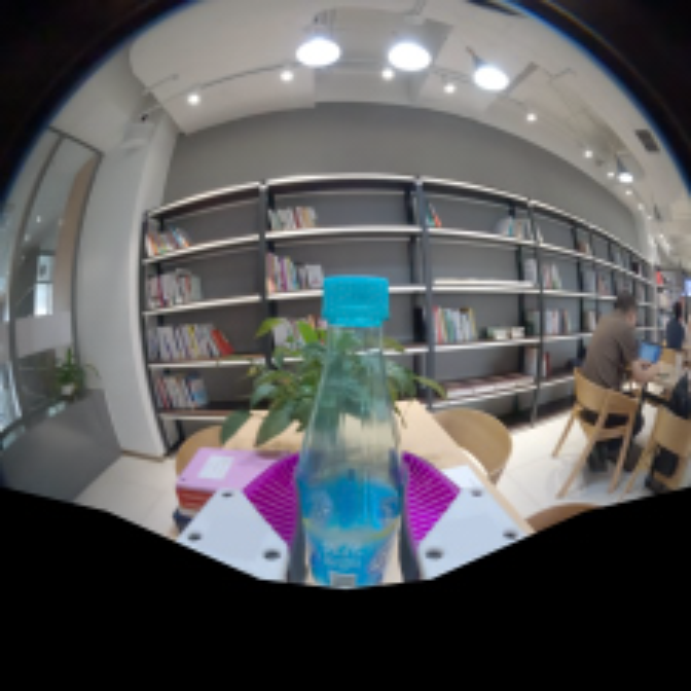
Say whether the spot at x=569, y=362 sits closer to the lens than the spot at x=143, y=402 does. Answer yes or no.
Answer: No
Distance of the spot at x=279, y=377 from the lens in m?
Answer: 0.55 m
Tell me the distance from the viewpoint to the spot at x=550, y=380. Report lengths in m.
Answer: 1.90 m
Compared with the spot at x=273, y=377, is the spot at x=146, y=424 closer to the camera? Answer yes or no.
Answer: No
I need to know: is the spot at x=529, y=433 over 4.4 m from the camera? Answer yes or no.
Answer: No
